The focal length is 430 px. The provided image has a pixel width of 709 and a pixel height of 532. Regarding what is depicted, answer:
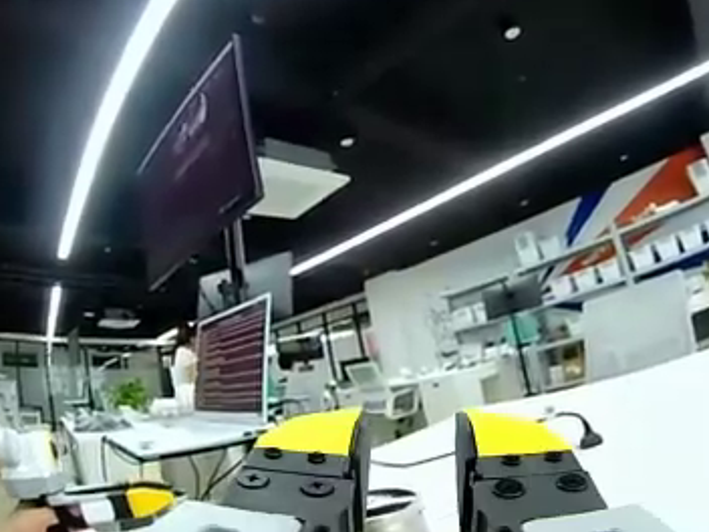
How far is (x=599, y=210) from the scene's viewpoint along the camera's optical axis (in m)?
4.842

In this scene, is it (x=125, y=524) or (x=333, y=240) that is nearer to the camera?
(x=125, y=524)

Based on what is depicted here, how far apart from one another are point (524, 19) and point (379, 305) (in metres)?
4.289

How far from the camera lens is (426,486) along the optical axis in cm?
56.0

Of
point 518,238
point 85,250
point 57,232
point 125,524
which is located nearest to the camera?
point 125,524

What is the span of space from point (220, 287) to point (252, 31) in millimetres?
1514

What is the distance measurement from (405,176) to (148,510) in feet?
13.726

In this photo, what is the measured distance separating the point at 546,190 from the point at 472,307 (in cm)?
183.6

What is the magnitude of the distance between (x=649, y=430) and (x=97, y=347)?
6.202 metres

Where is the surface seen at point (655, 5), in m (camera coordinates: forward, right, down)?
(2.072, 2.171, -1.890)

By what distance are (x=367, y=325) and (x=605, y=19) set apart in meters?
4.729

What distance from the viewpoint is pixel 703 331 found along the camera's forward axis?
298.6 cm

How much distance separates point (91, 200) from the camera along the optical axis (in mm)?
3598

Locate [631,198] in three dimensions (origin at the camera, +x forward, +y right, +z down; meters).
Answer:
(4.492, 3.494, -0.791)

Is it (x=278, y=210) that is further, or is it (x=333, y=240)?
(x=333, y=240)

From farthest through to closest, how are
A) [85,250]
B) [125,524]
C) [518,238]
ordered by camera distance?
[518,238], [85,250], [125,524]

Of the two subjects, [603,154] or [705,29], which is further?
[603,154]

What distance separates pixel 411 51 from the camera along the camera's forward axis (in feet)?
8.499

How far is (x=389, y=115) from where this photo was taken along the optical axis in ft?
10.695

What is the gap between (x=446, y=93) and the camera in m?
3.068

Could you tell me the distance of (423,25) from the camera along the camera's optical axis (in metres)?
2.359

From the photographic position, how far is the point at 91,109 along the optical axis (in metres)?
2.529

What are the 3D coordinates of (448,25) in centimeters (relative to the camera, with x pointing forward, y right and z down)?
(237.3, 57.4, -155.5)
